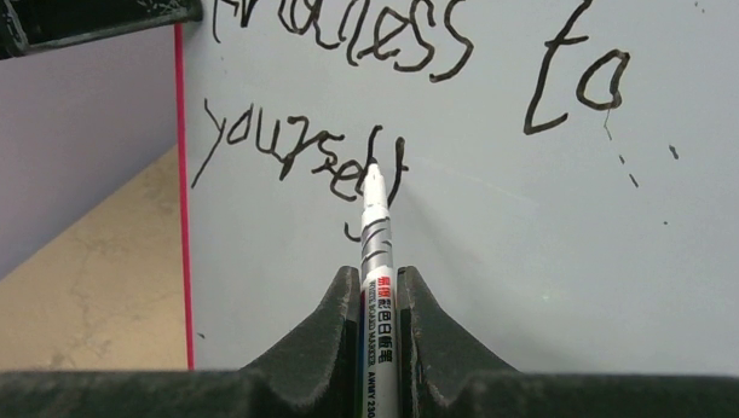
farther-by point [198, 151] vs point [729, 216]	6 inches
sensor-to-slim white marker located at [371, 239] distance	6 inches
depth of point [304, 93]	9 inches
